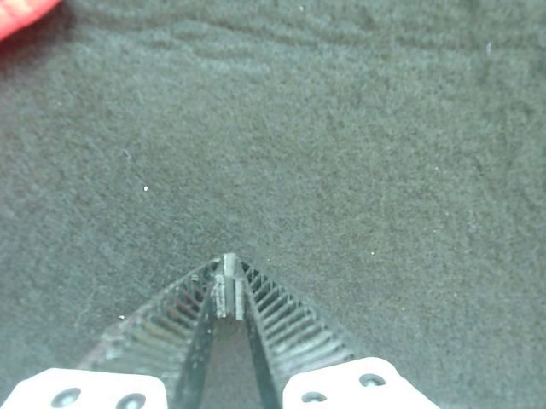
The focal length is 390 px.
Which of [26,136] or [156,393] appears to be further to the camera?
[26,136]

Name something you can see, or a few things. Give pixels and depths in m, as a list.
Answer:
- red shirt (26, 14): 0.145 m

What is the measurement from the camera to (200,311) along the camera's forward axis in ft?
0.33

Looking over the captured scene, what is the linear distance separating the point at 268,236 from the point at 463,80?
0.342ft

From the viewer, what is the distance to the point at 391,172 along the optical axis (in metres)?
0.16

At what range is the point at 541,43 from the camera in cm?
16.3

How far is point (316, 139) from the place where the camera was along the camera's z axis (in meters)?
0.16

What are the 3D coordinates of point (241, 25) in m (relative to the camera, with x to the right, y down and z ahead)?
(-0.009, -0.069, 0.154)

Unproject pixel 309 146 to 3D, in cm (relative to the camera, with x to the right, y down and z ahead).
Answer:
(1.9, -2.2, 16.0)

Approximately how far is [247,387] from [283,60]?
135 millimetres

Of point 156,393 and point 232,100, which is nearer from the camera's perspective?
point 156,393

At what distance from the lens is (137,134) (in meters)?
0.16

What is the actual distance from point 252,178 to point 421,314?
0.306ft

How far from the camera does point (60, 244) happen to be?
156mm

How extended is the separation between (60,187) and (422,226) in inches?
5.91

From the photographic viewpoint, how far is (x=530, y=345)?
17.0 cm

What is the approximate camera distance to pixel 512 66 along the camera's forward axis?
161 millimetres
